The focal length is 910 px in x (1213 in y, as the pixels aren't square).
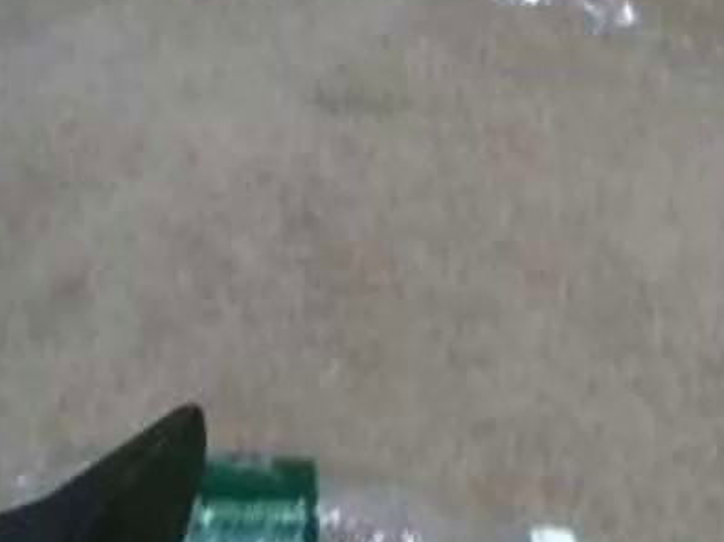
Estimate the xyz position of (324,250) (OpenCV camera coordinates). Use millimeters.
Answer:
(-17, -8, 475)

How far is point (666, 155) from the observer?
1.785ft

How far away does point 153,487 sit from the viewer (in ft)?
0.370

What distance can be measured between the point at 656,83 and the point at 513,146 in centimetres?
13.1

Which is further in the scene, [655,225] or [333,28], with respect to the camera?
[333,28]

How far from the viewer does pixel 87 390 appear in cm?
40.7

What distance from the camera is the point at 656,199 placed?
0.510 m

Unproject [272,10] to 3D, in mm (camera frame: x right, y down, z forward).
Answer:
(-60, -139, 665)

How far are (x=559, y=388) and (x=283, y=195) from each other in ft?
0.594

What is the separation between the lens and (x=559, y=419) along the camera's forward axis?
39.2 centimetres

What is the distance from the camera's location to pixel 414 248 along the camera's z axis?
18.83 inches

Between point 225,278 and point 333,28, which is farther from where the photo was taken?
point 333,28

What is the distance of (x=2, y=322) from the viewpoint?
437mm

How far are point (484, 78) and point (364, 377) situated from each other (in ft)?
0.815

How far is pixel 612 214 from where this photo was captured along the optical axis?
1.642 feet

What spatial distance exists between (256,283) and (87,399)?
9.1 cm

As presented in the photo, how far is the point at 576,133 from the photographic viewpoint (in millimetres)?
560

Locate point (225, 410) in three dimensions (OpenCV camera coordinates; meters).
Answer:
(-0.056, 0.045, 0.397)

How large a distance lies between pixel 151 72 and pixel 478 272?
10.01 inches

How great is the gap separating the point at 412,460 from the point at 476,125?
0.757ft
